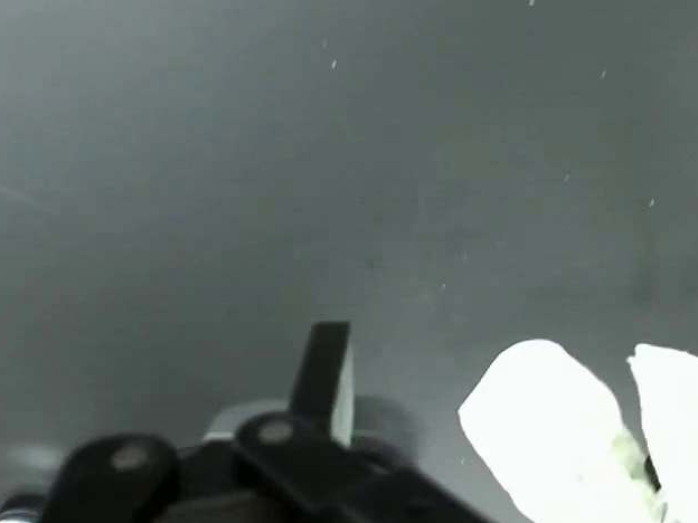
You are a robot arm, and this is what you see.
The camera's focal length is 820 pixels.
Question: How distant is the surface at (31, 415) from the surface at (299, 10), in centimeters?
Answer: 44.3

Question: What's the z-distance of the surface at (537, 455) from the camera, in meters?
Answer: 0.385

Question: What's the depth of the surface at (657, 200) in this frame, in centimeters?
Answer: 50.5

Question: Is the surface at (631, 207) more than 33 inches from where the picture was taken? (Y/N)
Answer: N

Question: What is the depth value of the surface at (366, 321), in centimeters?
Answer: 60.1

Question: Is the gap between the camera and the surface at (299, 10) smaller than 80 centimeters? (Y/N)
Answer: Y

